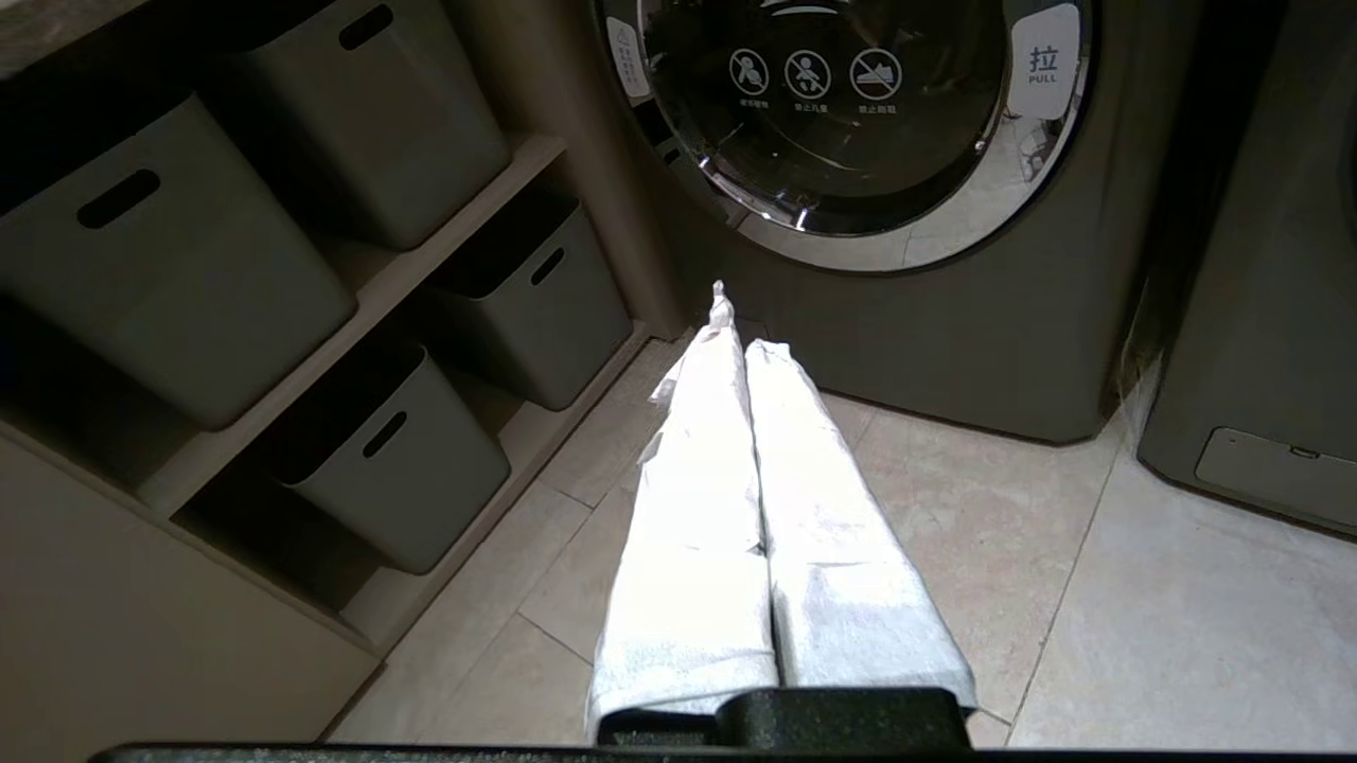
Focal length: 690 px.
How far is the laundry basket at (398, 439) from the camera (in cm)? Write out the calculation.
Real size ≈ 25.0 cm
Edge pixels: (334, 516), (447, 383)
Size in the image = √((447 − 334)² + (516 − 383)²) = 175 px
Distance = focal length × real size / size in the image = 690 × 25.0 / 175 = 98.6 cm
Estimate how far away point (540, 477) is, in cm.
129.9
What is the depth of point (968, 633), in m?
0.884
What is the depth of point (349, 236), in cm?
106.9
